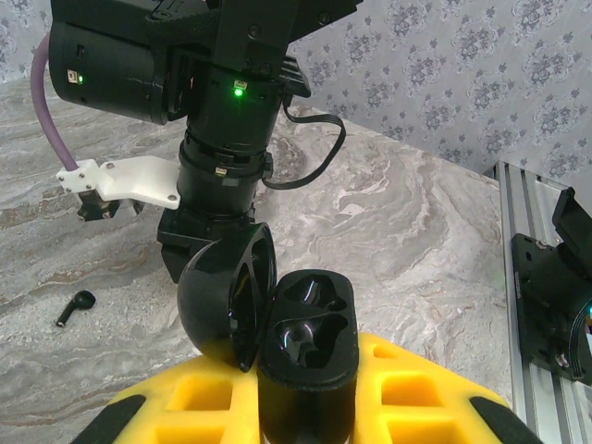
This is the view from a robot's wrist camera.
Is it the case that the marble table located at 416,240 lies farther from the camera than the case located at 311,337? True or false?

true

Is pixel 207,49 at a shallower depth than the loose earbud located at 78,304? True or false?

true

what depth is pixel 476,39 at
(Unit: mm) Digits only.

567

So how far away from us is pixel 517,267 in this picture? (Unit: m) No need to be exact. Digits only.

0.45

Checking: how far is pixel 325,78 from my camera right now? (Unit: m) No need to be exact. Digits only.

0.69

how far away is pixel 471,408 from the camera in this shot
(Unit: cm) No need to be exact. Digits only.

6

